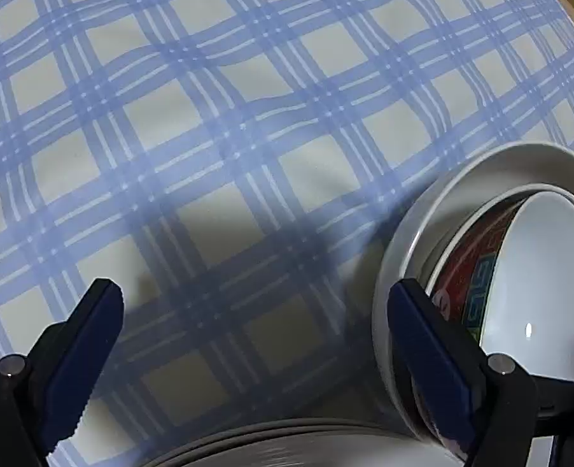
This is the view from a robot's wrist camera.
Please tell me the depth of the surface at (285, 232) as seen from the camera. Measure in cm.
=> 17.1 centimetres.
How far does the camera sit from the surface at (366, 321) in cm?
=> Its depth is about 17.9 centimetres.
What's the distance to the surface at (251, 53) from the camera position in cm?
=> The depth is 18.8 centimetres.
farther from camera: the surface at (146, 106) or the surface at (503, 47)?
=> Farther: the surface at (503, 47)
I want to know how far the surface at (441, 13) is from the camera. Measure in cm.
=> Approximately 21.5 centimetres.
